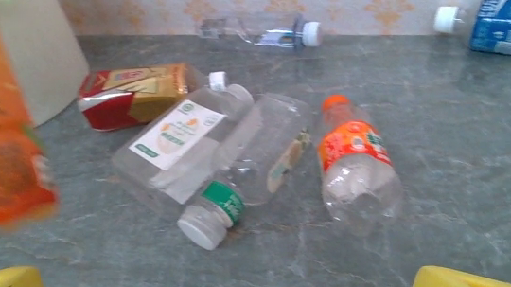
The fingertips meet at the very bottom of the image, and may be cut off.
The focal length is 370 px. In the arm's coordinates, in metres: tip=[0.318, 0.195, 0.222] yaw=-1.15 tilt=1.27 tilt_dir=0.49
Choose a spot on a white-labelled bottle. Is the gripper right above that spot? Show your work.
White-labelled bottle: pixel (180, 143)
Going straight down, the gripper lands: below the image
Offset right in the image ≈ -0.081 m
Offset up in the image ≈ 0.223 m
Image right, in the arm's axes = (cos(yaw), sin(yaw)) = (cos(-1.15), sin(-1.15)) = (0.408, -0.913)
Image up, in the arm's axes = (-sin(yaw), cos(yaw)) = (0.913, 0.408)
Move = offset right × image right + offset up × image up = -0.081 × (0.408, -0.913) + 0.223 × (0.913, 0.408) = (0.171, 0.165) m
New position = tip + move = (0.318, 0.195) + (0.171, 0.165) = (0.489, 0.360) m
Length of the move = √(0.171² + 0.165²) = 0.238 m
Lined up (within 0.02 m)? 0.238 ≥ 0.02, so no
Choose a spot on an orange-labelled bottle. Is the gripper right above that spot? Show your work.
Orange-labelled bottle: pixel (357, 148)
Going straight down, the gripper lands: below the image
Offset right in the image ≈ 0.077 m
Offset up in the image ≈ 0.175 m
Image right, in the arm's axes = (cos(yaw), sin(yaw)) = (cos(-1.15), sin(-1.15)) = (0.408, -0.913)
Image up, in the arm's axes = (-sin(yaw), cos(yaw)) = (0.913, 0.408)
Move = offset right × image right + offset up × image up = 0.077 × (0.408, -0.913) + 0.175 × (0.913, 0.408) = (0.191, 0.001) m
New position = tip + move = (0.318, 0.195) + (0.191, 0.001) = (0.509, 0.196) m
Length of the move = √(0.191² + 0.001²) = 0.191 m
Lined up (within 0.02 m)? 0.191 ≥ 0.02, so no
